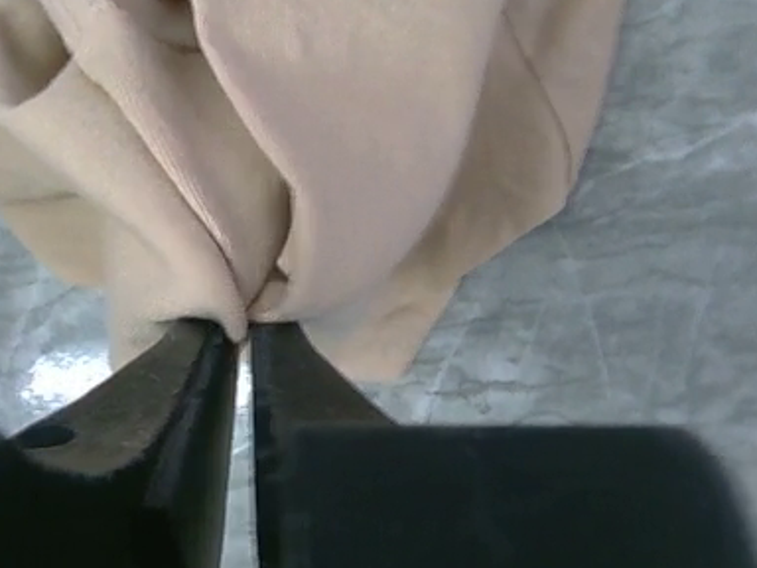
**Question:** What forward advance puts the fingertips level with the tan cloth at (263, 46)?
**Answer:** 0.047 m more.

